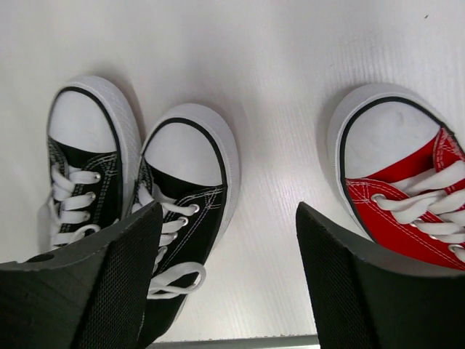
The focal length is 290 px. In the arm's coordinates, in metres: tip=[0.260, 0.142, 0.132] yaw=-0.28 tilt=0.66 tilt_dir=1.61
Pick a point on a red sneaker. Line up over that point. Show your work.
Red sneaker: at (397, 159)
Spot straight below the gripper: (259, 164)
Gap right in the image ≈ 0.099 m
Gap up in the image ≈ 0.018 m
Image right, in the arm's axes = (cos(yaw), sin(yaw)) = (cos(-0.28), sin(-0.28)) = (0.961, -0.276)
Image up, in the arm's axes = (-sin(yaw), cos(yaw)) = (0.276, 0.961)
Move = gap right × image right + gap up × image up = 0.099 × (0.961, -0.276) + 0.018 × (0.276, 0.961) = (0.100, -0.010) m
Goal = tip + move = (0.260, 0.142) + (0.100, -0.010) = (0.360, 0.132) m
Distance to move = √(0.100² + (-0.010)²) = 0.100 m
Already lined up (within 0.02 m)? 0.100 ≥ 0.02, so no
